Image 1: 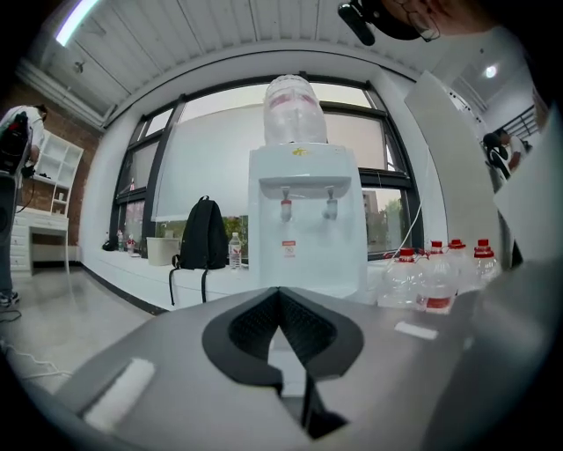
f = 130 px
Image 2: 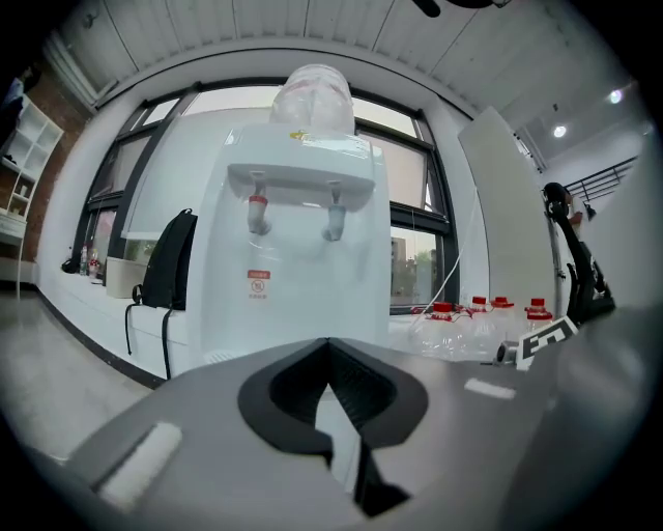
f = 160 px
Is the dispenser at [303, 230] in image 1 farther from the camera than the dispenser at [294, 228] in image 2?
Yes
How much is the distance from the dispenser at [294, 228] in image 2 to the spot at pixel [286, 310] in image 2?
0.13m
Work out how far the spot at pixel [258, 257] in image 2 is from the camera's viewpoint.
0.23m
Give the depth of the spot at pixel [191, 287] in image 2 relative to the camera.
0.17m
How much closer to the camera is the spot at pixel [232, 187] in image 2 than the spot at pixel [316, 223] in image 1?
0.13m
